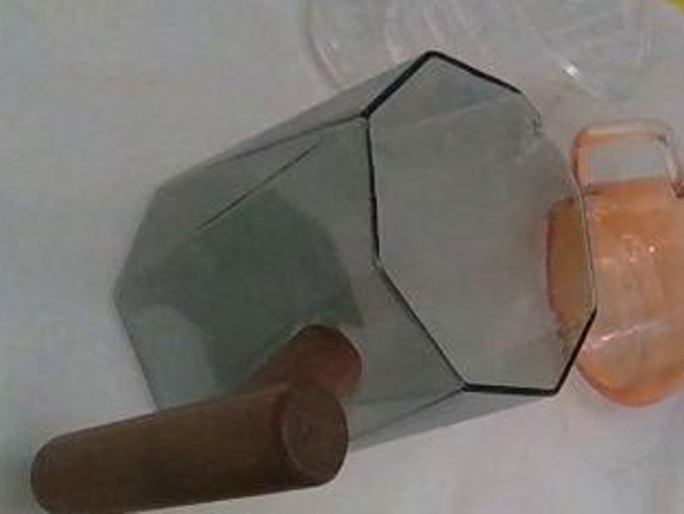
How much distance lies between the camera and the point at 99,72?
253mm

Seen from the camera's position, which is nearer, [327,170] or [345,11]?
[327,170]

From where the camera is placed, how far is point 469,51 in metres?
0.379

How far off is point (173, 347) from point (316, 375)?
2.53 inches

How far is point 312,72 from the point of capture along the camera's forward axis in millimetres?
309

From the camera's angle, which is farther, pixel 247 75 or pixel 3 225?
pixel 247 75

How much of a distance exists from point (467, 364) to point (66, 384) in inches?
4.10

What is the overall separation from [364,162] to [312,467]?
6.4 cm

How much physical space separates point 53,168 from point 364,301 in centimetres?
10.5

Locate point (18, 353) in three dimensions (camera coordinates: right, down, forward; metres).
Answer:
(-0.078, 0.024, 0.215)

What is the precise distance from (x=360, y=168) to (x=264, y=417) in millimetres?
57

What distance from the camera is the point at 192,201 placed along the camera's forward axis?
0.737 ft

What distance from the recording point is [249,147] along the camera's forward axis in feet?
0.718

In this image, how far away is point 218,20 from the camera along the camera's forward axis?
0.288 metres

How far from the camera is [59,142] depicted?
0.239m

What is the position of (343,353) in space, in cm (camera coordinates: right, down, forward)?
(0.0, 2.0, 17.6)

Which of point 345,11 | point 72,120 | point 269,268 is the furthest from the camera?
point 345,11

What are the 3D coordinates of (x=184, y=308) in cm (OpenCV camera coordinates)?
(-3.8, 1.3, 21.6)

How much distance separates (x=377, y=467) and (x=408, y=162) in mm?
130

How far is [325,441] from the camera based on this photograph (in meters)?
0.149

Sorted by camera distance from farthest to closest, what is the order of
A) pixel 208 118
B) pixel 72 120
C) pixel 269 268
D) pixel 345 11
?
pixel 345 11 > pixel 208 118 > pixel 72 120 > pixel 269 268

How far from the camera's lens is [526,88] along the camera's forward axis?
1.319 feet
